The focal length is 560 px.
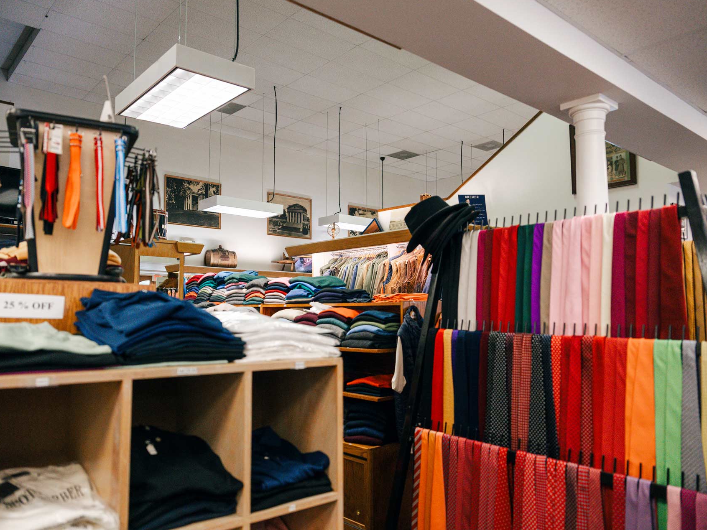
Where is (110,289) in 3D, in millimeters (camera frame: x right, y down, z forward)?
(-655, 67, 1498)

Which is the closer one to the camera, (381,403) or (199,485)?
(199,485)

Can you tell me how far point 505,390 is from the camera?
218 cm

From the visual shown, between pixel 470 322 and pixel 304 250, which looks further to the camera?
pixel 304 250

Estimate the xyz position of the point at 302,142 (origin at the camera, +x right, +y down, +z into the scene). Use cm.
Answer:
(-82, -198, 908)

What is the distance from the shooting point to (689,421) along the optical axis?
1788 millimetres

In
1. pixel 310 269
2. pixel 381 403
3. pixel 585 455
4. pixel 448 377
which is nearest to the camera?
pixel 585 455

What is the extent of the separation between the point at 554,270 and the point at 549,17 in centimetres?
182

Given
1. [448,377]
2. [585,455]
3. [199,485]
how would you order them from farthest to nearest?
[448,377] > [585,455] > [199,485]

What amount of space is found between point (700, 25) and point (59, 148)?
12.7ft

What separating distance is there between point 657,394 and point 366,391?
5.93ft

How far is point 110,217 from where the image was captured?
4.92 feet

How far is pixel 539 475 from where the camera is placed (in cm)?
200

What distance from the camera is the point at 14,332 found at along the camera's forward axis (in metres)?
1.16

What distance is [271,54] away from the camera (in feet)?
19.3

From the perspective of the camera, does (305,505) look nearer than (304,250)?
Yes

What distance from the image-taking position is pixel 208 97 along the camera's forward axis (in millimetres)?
3657

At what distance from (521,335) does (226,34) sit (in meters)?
4.49

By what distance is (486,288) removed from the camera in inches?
93.7

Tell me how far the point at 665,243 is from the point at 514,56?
1707 millimetres

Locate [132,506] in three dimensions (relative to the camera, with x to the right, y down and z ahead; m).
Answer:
(-0.50, 0.55, 1.26)

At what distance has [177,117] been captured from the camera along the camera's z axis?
4051 millimetres

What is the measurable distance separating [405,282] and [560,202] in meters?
2.19
